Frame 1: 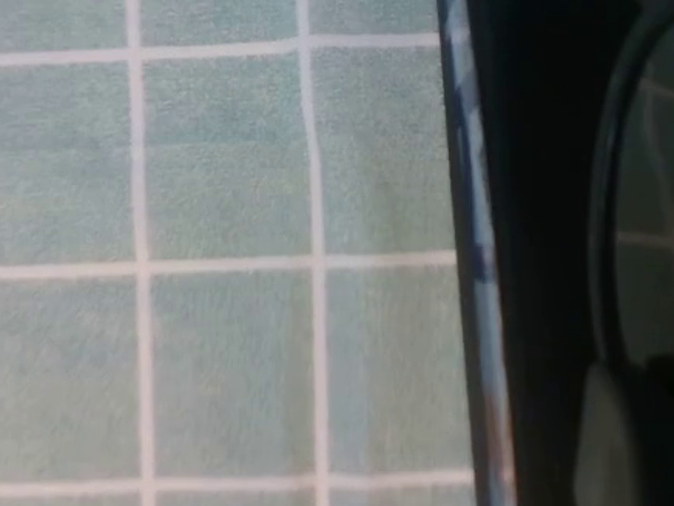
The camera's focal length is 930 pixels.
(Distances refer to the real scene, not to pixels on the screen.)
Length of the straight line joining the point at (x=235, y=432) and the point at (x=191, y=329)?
0.028 meters
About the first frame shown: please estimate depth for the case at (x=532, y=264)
0.213 meters
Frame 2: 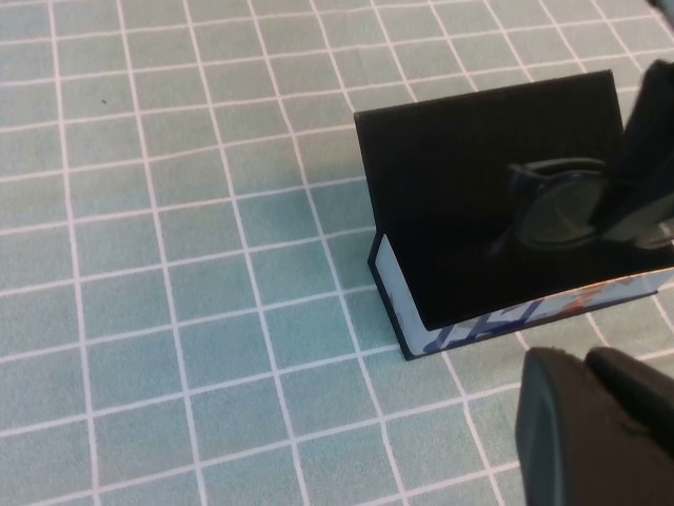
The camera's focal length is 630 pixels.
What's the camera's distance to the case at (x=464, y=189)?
0.360 meters
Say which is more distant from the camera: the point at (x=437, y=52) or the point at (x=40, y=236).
the point at (x=437, y=52)
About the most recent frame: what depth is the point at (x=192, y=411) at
0.334 meters
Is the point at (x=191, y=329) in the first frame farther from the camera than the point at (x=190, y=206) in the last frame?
no
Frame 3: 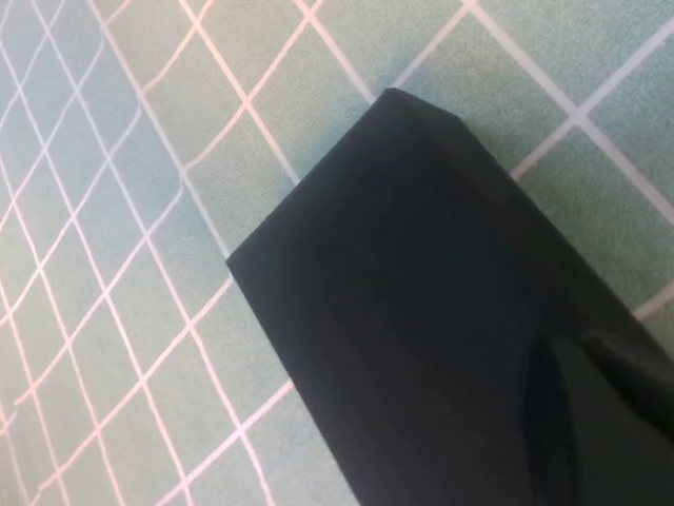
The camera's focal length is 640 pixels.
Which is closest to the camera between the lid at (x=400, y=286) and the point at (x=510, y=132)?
the lid at (x=400, y=286)
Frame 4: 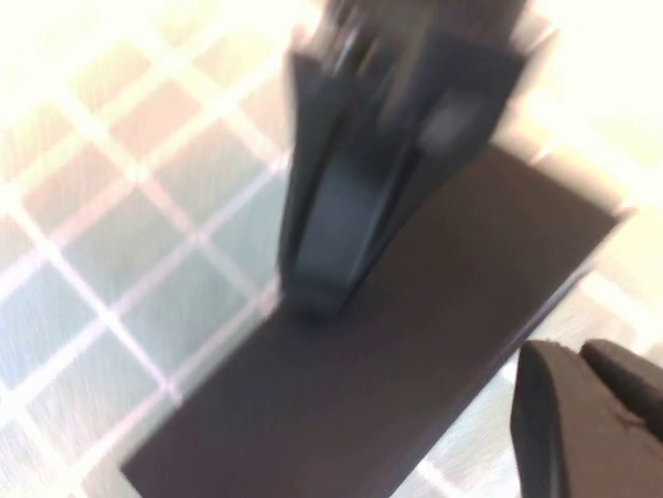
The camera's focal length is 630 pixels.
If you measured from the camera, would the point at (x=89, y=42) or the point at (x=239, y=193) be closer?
the point at (x=239, y=193)
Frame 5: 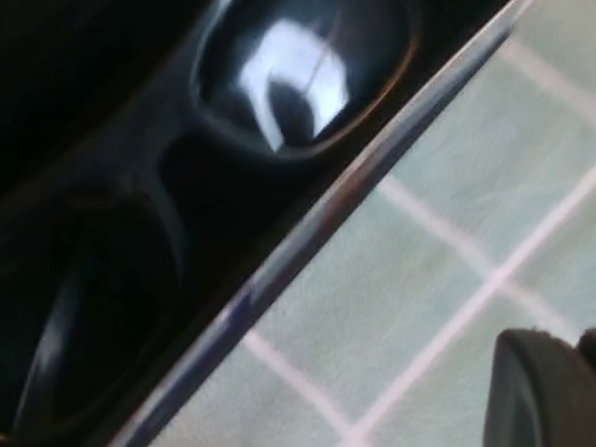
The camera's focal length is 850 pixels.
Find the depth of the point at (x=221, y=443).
0.184 meters
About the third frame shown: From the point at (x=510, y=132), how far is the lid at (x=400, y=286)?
0.064 meters
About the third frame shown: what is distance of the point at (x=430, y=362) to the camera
0.152 meters
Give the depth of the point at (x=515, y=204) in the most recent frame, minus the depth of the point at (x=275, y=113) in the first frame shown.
-0.035 meters
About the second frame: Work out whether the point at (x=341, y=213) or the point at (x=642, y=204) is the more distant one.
the point at (x=341, y=213)
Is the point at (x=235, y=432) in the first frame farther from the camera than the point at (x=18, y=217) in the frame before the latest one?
no
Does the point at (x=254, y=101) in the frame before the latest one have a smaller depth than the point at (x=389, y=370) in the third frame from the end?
no
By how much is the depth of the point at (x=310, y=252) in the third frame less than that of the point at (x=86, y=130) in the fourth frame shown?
0.156 meters
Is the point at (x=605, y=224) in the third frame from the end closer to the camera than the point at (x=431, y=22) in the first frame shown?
yes
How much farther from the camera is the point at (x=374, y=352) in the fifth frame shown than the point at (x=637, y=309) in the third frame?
0.029 meters
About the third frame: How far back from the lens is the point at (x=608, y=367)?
0.098 meters
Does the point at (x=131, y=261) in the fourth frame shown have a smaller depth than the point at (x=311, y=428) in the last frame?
no
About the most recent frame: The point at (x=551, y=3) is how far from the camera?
0.218 meters
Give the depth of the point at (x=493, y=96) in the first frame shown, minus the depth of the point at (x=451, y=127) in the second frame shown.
-0.141 meters
